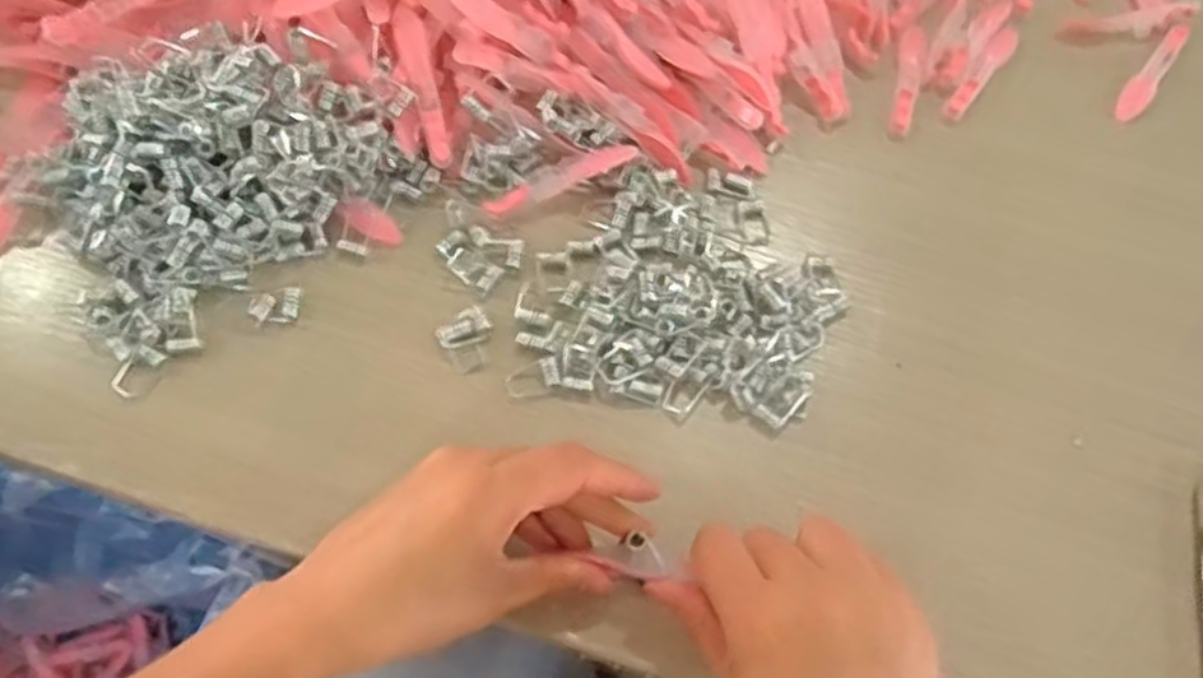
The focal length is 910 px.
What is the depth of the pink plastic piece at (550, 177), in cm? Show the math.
Edge pixels: (485, 213), (627, 145)
Actual size ≈ 7.5 cm
Size in the image = √((627 − 485)² + (213 − 145)²) = 157 px
Distance = focal length × actual size / size in the image = 910 × 7.5 / 157 = 43.5 cm
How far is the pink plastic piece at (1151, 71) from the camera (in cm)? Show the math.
Edge pixels: (1184, 24), (1119, 121)
Actual size ≈ 6.3 cm
Size in the image = √((1184 − 1119)² + (121 − 24)²) = 117 px
Distance = focal length × actual size / size in the image = 910 × 6.3 / 117 = 49.0 cm
